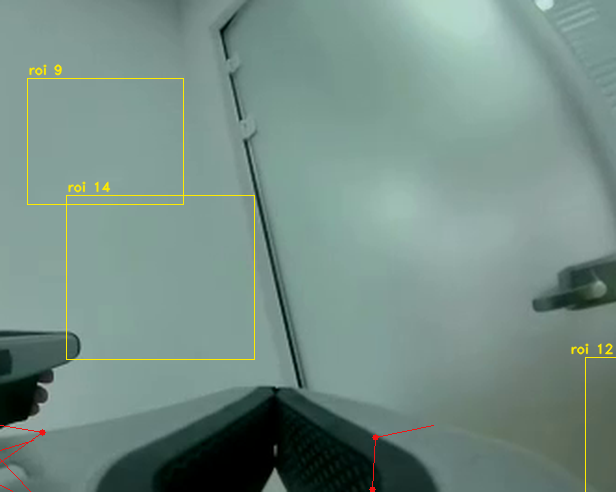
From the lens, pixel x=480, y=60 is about 19.8 inches away.
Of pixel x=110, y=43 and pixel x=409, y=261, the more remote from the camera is pixel x=110, y=43.
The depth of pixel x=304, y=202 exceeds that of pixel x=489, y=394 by 11.4 inches.
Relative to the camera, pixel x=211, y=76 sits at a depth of 40.9 inches.
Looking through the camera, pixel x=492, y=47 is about 19.0 inches away.
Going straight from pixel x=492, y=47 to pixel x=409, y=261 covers 20.4 inches.
